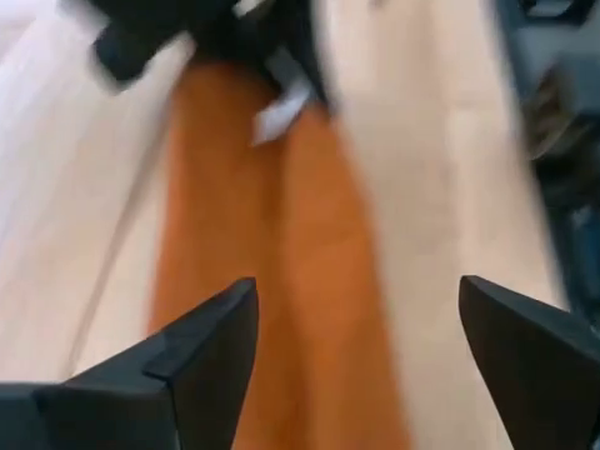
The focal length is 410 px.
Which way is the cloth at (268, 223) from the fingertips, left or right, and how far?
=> 3.9 centimetres to the left, more or less.
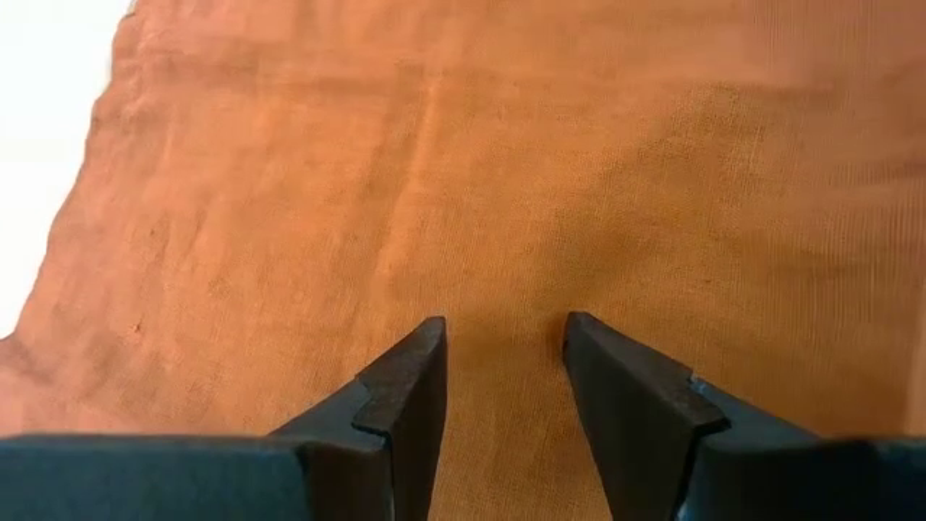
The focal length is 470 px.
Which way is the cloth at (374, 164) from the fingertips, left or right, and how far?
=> 3.9 centimetres to the left, more or less.
